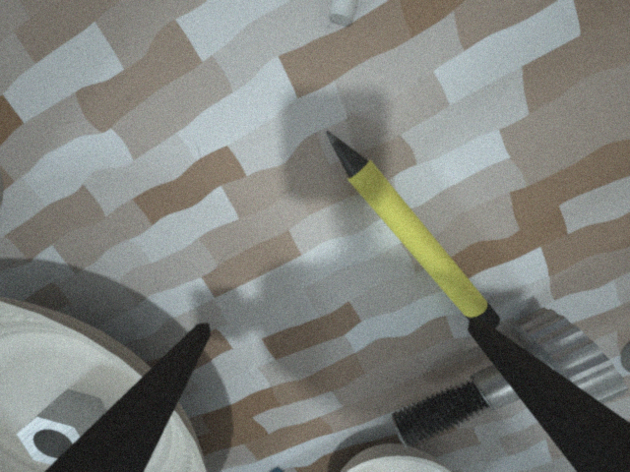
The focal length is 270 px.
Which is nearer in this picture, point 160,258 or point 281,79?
point 281,79

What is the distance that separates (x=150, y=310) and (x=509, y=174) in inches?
7.18

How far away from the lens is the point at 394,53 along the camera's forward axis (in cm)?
10.5

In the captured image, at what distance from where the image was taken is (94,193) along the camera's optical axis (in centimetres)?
12.4

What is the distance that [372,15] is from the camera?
102mm

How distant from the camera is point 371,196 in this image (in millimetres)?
110

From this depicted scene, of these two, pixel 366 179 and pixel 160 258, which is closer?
pixel 366 179

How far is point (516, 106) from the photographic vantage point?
0.11m

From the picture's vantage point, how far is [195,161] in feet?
0.39

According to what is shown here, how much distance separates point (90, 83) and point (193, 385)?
155mm

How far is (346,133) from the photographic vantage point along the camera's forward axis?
4.47 inches

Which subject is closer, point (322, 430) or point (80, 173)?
point (80, 173)

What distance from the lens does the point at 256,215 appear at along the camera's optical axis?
0.409 feet

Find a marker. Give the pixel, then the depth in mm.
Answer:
(412, 233), 113 mm

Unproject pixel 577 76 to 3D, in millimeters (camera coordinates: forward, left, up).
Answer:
(106, -102, 62)

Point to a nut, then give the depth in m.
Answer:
(63, 419), 0.138 m

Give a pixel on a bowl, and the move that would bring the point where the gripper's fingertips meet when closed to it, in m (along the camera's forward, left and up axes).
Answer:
(77,368), offset (0.043, 0.138, -0.037)

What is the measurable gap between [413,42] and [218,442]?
0.23m

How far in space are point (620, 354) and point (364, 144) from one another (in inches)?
6.80

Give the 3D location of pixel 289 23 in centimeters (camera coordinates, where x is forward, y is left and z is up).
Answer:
(10.3, 1.0, 8.1)

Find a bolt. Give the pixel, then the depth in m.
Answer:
(494, 390), 0.119 m
